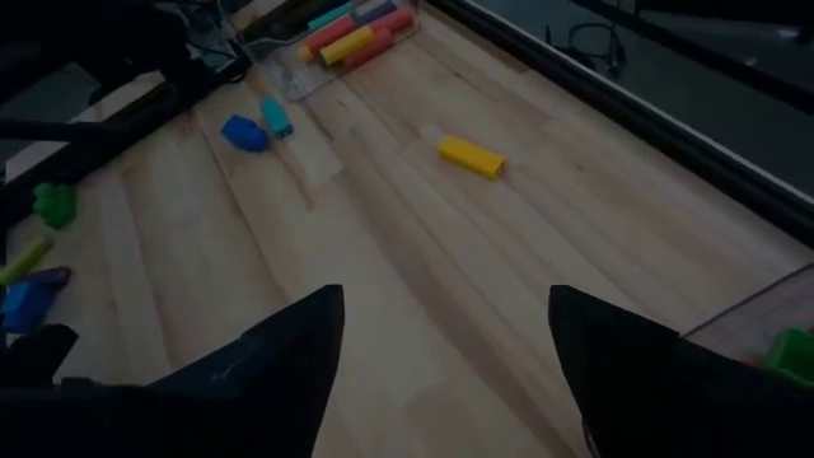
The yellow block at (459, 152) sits 35.8 centimetres from the gripper's fingertips.
